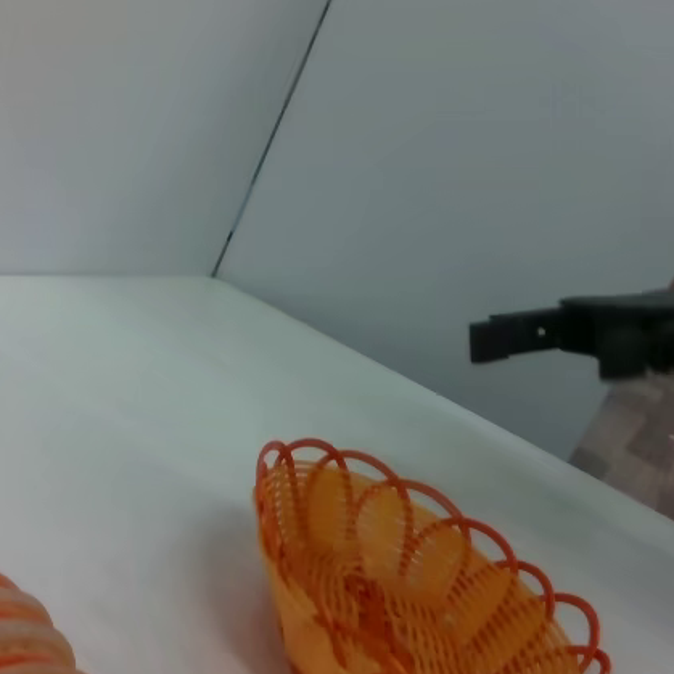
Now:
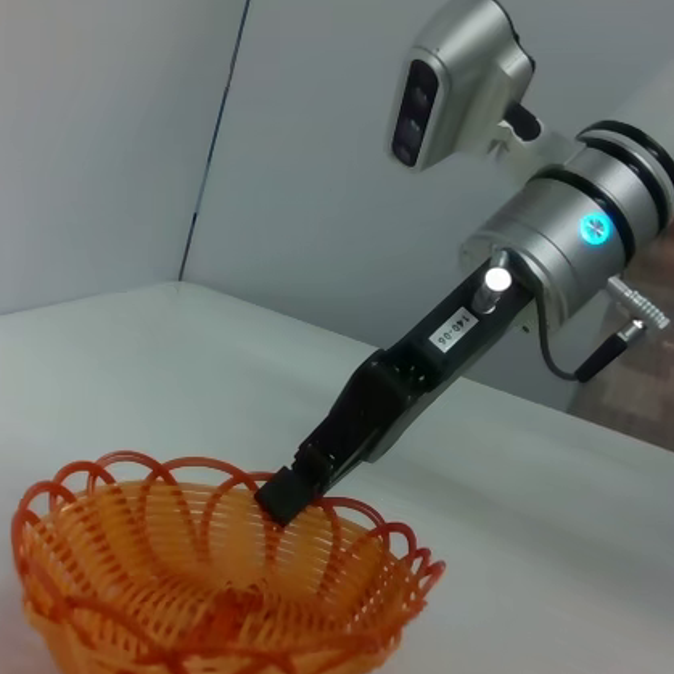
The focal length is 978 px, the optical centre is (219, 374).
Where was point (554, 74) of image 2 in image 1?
[610, 134]
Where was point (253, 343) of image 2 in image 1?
[279, 345]
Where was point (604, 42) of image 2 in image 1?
[663, 111]
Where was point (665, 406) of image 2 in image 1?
[662, 497]
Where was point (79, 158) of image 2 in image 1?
[144, 138]
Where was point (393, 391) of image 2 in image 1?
moved
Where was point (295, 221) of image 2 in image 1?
[337, 237]
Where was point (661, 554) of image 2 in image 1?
[648, 601]
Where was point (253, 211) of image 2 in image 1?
[298, 222]
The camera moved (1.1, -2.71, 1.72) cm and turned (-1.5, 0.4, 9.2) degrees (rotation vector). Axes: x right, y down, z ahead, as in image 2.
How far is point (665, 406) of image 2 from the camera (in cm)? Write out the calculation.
Same point in image 1: (662, 497)
Lens distortion: small
Without the rotation = (662, 497) rotated by (1.5, -0.4, -9.2) degrees = (665, 399)
Shift in y = 399 - 406 = -7 px, too small to triangulate
Depth by eye: about 356.4 cm
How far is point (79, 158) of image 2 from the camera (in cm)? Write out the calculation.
Same point in image 1: (144, 138)
Lens distortion: small
Without the rotation = (144, 138) rotated by (1.5, -0.4, -9.2) degrees = (98, 126)
Shift in y = 126 - 158 = -32 px
Pixels from centre = 126 - 374 = -248 px
Depth = (focal length * move down - pixels from centre * move ahead) / shift = (978 * (-2.71) - (-248) * 1.72) / (-32) = (-2650.38 - (-426.56)) / (-32) = -2223.82 / (-32) = 69.5 cm
